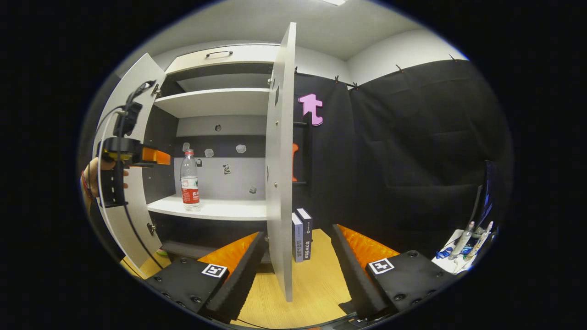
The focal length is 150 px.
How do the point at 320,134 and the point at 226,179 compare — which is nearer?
the point at 226,179

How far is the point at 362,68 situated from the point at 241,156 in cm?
143.9

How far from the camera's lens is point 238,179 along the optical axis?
669 mm

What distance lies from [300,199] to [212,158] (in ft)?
1.986

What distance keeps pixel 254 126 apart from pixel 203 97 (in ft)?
1.015

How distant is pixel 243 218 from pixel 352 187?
33.52 inches

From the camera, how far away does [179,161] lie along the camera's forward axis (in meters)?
0.576

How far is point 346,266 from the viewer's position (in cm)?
7.9

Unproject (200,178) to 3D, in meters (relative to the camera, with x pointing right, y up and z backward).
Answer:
(-0.457, -0.050, -0.618)

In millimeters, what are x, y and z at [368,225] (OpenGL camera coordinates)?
(549, -474, -909)

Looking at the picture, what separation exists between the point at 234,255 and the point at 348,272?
0.281 ft

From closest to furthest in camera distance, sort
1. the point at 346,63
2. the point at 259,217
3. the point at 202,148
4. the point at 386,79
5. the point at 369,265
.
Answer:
the point at 369,265, the point at 259,217, the point at 202,148, the point at 386,79, the point at 346,63

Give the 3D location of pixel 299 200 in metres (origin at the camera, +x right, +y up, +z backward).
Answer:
(0.038, -0.234, -0.939)

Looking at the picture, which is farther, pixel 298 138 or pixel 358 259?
pixel 298 138

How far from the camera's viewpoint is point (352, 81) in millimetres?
1087

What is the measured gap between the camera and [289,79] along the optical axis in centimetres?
17.1

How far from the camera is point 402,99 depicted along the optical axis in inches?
26.78

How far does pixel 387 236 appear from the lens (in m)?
0.760

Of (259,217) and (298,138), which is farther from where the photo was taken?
(298,138)

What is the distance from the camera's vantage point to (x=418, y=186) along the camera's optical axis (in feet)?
2.078

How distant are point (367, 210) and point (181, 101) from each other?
127.8 cm

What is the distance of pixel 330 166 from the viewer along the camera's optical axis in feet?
3.216

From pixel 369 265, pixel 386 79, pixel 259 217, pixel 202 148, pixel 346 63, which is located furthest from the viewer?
pixel 346 63
